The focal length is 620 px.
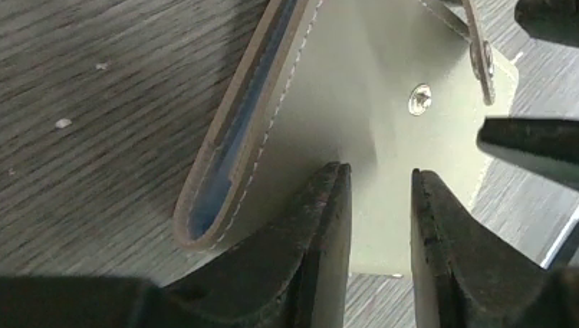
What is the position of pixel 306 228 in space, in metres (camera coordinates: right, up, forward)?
(0.003, -0.010, 0.102)

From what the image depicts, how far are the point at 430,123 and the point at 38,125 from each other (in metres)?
0.10

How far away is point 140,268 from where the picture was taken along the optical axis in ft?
0.45

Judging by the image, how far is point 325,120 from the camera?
0.14 m

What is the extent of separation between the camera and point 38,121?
0.11m

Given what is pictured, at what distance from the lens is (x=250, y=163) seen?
127 millimetres

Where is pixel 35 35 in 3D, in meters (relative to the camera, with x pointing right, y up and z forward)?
(-0.040, 0.021, 0.105)

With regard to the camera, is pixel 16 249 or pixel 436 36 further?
pixel 436 36

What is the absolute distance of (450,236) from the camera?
0.309ft

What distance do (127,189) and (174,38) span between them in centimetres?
3.1

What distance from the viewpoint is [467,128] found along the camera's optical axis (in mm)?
187

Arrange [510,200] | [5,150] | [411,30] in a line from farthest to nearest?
[510,200] → [411,30] → [5,150]

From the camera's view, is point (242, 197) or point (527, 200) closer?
point (242, 197)

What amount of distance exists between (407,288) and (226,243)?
0.12m

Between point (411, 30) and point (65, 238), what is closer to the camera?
point (65, 238)

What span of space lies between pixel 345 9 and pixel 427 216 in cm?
5.1

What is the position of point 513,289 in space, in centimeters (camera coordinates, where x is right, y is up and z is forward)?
(2.7, -1.5, 7.3)

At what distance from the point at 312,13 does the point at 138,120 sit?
0.04m

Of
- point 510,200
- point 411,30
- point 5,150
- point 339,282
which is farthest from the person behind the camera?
point 510,200

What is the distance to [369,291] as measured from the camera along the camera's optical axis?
212mm

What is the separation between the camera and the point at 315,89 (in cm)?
13.3

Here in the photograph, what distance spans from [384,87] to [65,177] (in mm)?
73

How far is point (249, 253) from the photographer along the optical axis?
92 mm
